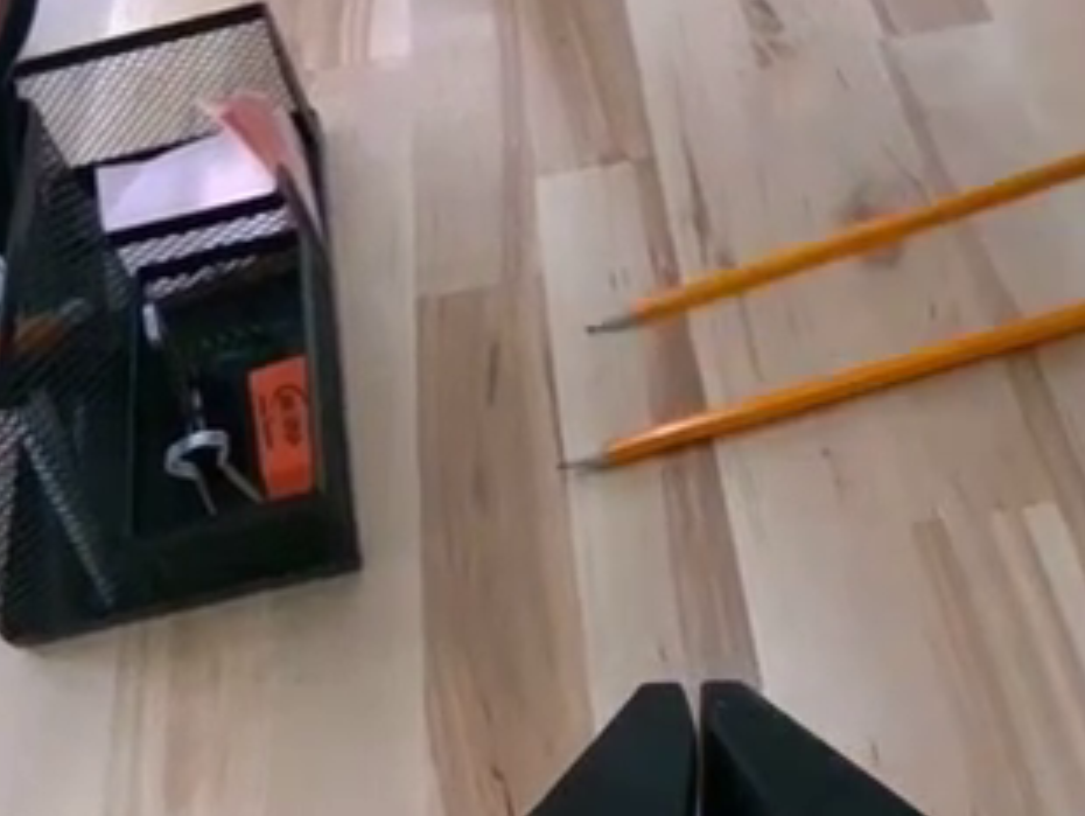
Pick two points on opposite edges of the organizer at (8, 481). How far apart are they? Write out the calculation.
True size ≈ 12.9 cm
Edge pixels: (21, 148), (130, 619)
Size in the image = √((130 - 21)² + (619 - 148)²) = 483 px
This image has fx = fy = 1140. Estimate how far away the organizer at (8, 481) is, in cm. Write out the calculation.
Depth = focal length · true size / size in the image = 1140 · 12.9 / 483 = 30.4 cm
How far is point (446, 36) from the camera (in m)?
0.456
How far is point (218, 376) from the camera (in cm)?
36.4
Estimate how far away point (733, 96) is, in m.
0.414
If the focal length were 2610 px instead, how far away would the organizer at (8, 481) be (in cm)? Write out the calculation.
Depth = focal length · true size / size in the image = 2610 · 12.9 / 483 = 69.7 cm
